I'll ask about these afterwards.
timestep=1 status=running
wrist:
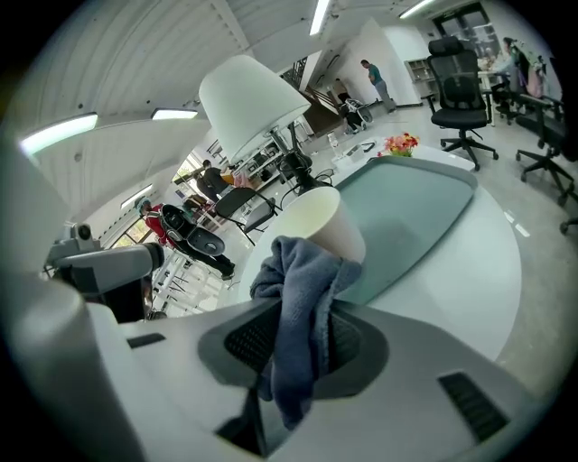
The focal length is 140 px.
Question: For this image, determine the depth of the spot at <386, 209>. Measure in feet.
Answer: 0.6 feet

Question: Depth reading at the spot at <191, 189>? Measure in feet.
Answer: 13.7 feet

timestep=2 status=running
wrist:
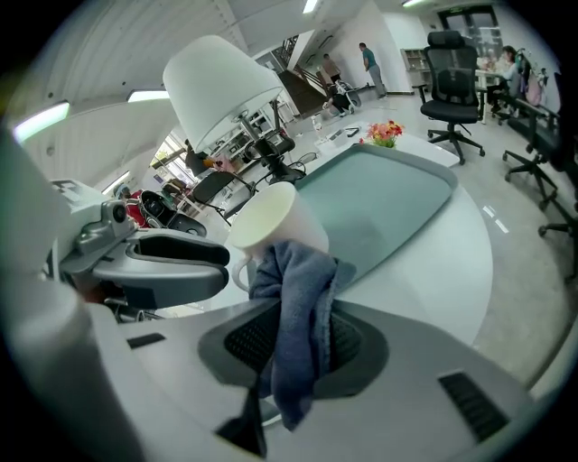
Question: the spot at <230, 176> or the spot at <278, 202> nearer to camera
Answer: the spot at <278, 202>

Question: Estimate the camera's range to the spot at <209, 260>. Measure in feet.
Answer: 0.4 feet

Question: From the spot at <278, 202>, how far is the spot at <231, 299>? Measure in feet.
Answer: 0.6 feet

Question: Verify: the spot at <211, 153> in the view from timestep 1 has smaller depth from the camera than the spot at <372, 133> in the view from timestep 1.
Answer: no

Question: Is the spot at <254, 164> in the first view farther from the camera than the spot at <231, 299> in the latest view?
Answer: yes

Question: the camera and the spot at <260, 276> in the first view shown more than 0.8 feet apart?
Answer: no

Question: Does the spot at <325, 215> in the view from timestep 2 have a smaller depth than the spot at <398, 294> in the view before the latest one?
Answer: no

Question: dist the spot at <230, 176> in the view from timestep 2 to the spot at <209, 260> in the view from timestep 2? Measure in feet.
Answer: 3.5 feet

